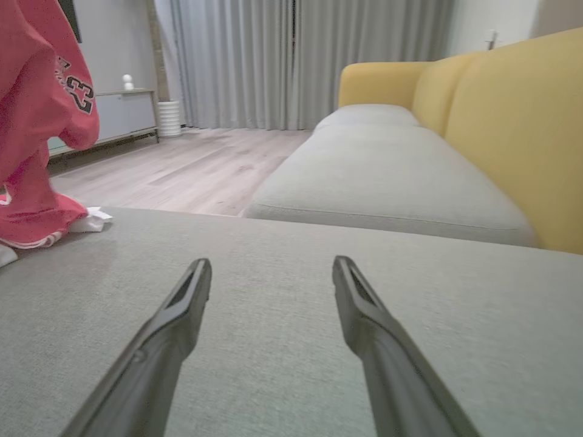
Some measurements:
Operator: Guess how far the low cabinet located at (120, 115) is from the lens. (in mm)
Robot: 2457 mm
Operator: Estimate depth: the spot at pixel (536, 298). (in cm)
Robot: 28.1 cm
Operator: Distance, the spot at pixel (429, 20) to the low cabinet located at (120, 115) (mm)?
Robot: 2998 mm
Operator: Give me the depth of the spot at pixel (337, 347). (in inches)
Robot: 8.5 in
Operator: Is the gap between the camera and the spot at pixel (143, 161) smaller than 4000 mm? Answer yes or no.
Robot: yes
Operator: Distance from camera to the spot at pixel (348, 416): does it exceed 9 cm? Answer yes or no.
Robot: yes
